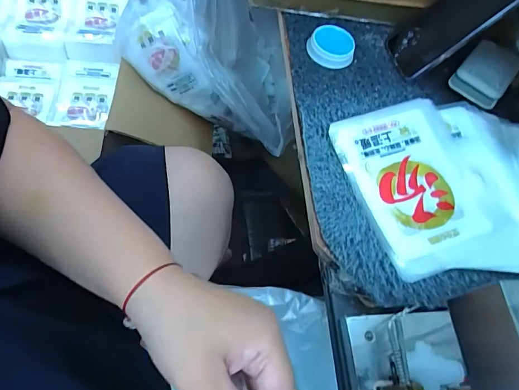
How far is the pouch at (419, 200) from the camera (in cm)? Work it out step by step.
Endpoints: (376, 111), (449, 269)
True size ≈ 19.0 cm
Size in the image = √((449 − 376)² + (269 − 111)²) = 174 px
Focal length ≈ 370 px
Depth = focal length × true size ÷ size in the image = 370 × 19.0 ÷ 174 = 40.4 cm
